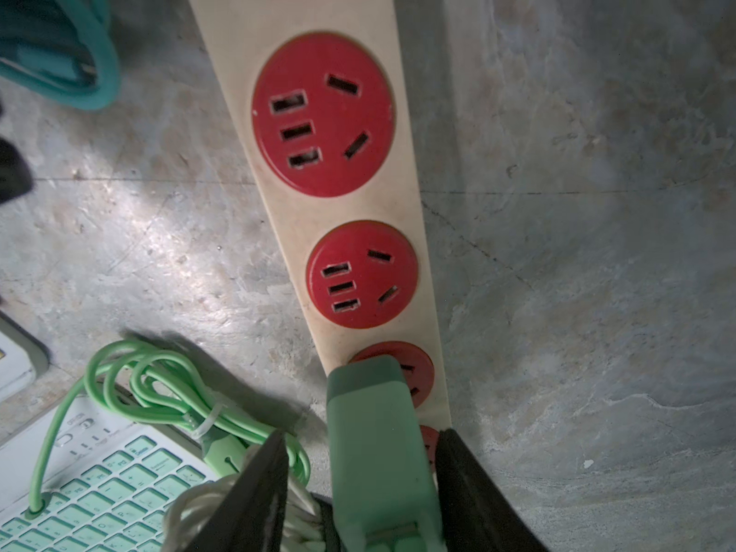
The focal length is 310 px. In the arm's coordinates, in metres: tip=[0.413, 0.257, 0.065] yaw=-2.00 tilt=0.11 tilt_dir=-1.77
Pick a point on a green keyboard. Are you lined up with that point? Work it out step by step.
Green keyboard: pixel (106, 496)
Where the gripper would land: (356, 449)
Gap right in the image ≈ -0.136 m
Gap up in the image ≈ -0.095 m
Image right, in the arm's axes = (cos(yaw), sin(yaw)) = (cos(-2.00), sin(-2.00)) = (-0.416, -0.909)
Image up, in the arm's axes = (-sin(yaw), cos(yaw)) = (0.909, -0.416)
Move = gap right × image right + gap up × image up = -0.136 × (-0.416, -0.909) + (-0.095) × (0.909, -0.416) = (-0.030, 0.163) m
Goal = tip + move = (0.413, 0.257) + (-0.030, 0.163) = (0.383, 0.420) m
Distance to move = √((-0.030)² + 0.163²) = 0.166 m
Lined up (within 0.02 m)? 0.166 ≥ 0.02, so no
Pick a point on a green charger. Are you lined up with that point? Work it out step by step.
Green charger: pixel (378, 454)
Where the gripper would land: (356, 449)
Gap right in the image ≈ 0.004 m
Gap up in the image ≈ 0.012 m
Image right, in the arm's axes = (cos(yaw), sin(yaw)) = (cos(-2.00), sin(-2.00)) = (-0.416, -0.909)
Image up, in the arm's axes = (-sin(yaw), cos(yaw)) = (0.909, -0.416)
Move = gap right × image right + gap up × image up = 0.004 × (-0.416, -0.909) + 0.012 × (0.909, -0.416) = (0.009, -0.009) m
Goal = tip + move = (0.413, 0.257) + (0.009, -0.009) = (0.422, 0.248) m
Distance to move = √(0.009² + (-0.009)²) = 0.013 m
Lined up (within 0.02 m)? 0.013 < 0.02, so yes
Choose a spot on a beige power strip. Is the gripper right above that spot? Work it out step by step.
Beige power strip: pixel (349, 207)
Where the gripper would land: (356, 449)
Gap right in the image ≈ 0.000 m
Gap up in the image ≈ 0.065 m
Image right, in the arm's axes = (cos(yaw), sin(yaw)) = (cos(-2.00), sin(-2.00)) = (-0.416, -0.909)
Image up, in the arm's axes = (-sin(yaw), cos(yaw)) = (0.909, -0.416)
Move = gap right × image right + gap up × image up = 0.000 × (-0.416, -0.909) + 0.065 × (0.909, -0.416) = (0.059, -0.027) m
Goal = tip + move = (0.413, 0.257) + (0.059, -0.027) = (0.472, 0.230) m
Distance to move = √(0.059² + (-0.027)²) = 0.065 m
Lined up (within 0.02 m)? 0.065 ≥ 0.02, so no
